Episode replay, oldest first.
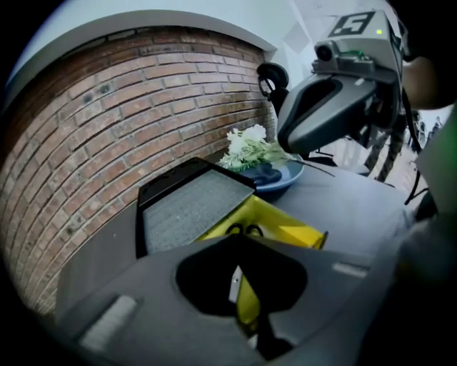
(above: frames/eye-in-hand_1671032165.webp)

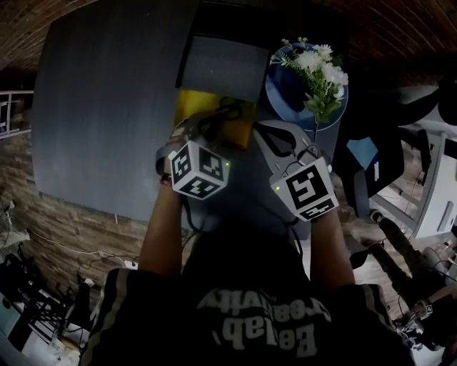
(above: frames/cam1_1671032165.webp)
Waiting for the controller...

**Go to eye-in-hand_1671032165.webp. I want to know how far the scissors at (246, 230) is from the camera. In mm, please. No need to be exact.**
183 millimetres

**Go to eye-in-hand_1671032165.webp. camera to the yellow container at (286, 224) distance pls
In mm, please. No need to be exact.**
155 millimetres

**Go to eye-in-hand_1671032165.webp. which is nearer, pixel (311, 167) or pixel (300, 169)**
pixel (300, 169)

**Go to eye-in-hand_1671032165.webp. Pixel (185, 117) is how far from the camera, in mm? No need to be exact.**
421 millimetres

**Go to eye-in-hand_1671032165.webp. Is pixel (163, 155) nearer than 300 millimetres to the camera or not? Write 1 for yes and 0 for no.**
0

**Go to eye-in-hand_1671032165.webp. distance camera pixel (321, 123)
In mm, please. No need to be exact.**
59 millimetres

